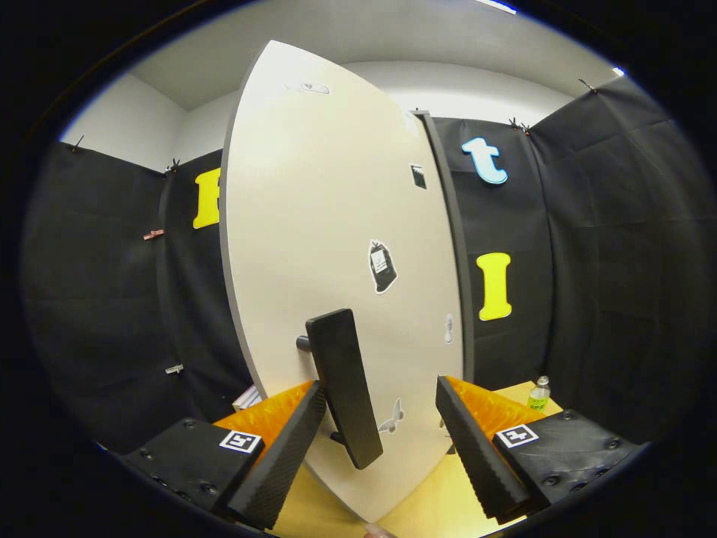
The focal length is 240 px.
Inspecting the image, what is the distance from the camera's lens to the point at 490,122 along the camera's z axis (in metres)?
0.936

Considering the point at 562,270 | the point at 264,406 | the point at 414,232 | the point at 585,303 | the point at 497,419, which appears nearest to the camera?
the point at 497,419

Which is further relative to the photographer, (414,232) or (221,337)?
(221,337)

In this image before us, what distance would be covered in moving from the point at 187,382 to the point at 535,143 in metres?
2.237

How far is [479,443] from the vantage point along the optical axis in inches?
2.39

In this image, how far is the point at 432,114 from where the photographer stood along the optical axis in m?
0.966

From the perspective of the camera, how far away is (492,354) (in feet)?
3.023

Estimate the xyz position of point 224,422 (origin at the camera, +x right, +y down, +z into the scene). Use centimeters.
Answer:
(-6.5, 8.0, 7.8)

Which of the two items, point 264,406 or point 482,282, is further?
point 482,282

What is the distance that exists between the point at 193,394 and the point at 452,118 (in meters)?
2.019

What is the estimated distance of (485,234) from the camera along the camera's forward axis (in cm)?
93.4

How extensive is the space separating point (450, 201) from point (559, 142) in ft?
3.257

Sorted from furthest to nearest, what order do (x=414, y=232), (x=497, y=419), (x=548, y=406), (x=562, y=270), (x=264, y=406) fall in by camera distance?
(x=562, y=270) → (x=548, y=406) → (x=414, y=232) → (x=264, y=406) → (x=497, y=419)

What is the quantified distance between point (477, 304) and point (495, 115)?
1.192 m

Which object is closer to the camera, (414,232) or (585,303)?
(414,232)

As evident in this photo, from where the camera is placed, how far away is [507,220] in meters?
0.926

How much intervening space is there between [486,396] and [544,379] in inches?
23.81

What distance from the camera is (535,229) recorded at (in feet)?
2.987

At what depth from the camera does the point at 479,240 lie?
0.936 meters

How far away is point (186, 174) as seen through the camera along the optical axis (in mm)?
931

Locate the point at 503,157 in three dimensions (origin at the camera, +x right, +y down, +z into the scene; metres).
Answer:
(0.695, -0.643, 0.929)

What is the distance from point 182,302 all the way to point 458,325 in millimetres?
1083

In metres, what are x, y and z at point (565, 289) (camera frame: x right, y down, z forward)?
(0.940, 0.097, 0.820)
